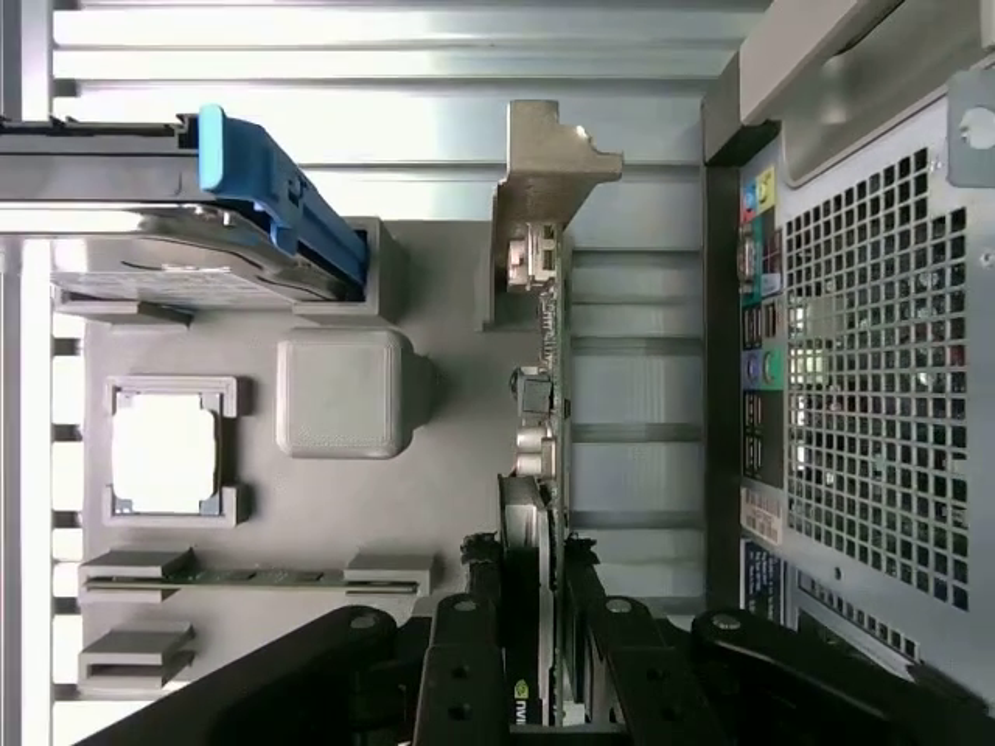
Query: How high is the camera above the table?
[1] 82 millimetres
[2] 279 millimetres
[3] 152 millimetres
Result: 2
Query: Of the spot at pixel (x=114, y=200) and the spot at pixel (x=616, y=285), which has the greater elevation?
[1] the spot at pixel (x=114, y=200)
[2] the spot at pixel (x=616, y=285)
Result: 1
